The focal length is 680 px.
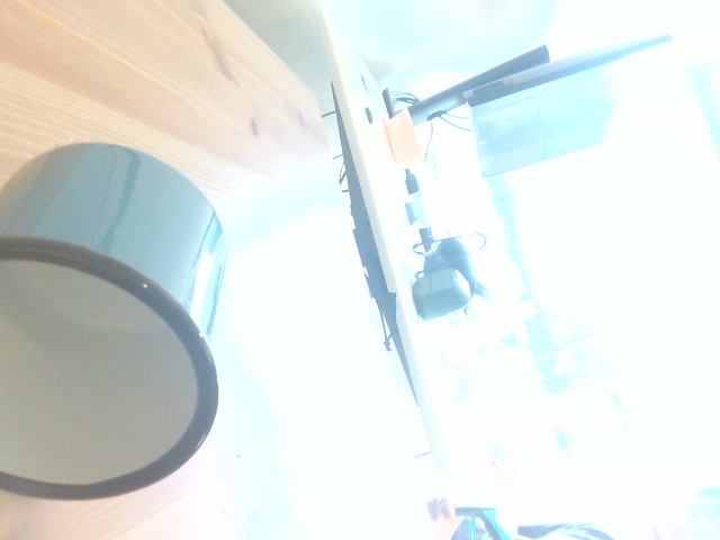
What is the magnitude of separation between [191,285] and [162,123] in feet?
0.830

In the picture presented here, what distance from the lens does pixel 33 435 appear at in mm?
210

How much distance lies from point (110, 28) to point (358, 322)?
449 mm

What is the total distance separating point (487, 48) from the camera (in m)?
1.704

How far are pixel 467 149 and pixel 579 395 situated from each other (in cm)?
135.2

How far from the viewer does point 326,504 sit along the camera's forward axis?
1.656 ft

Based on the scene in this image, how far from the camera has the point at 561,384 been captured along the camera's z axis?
9.150 feet

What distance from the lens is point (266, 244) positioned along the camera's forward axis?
53.5 cm

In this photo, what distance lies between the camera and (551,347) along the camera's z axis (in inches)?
107.97

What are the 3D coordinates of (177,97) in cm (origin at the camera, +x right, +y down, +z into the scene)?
(-11.7, -12.0, 44.8)

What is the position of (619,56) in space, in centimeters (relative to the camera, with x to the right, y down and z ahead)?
(50.2, -42.7, 131.2)

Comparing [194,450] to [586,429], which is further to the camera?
[586,429]

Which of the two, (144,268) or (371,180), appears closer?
(144,268)

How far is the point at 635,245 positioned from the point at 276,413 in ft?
7.876

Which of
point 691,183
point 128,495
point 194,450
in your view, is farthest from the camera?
point 691,183

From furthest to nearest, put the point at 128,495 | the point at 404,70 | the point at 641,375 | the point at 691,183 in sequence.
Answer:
the point at 641,375 > the point at 691,183 > the point at 404,70 > the point at 128,495

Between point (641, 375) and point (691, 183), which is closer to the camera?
point (691, 183)

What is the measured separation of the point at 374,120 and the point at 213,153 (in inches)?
31.60

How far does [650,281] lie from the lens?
2.630 metres

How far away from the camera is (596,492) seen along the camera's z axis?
9.355 ft

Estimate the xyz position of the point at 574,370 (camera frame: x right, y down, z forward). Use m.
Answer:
(0.884, 0.368, 2.774)

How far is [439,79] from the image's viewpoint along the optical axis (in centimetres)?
179.5

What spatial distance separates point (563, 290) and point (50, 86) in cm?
253.4
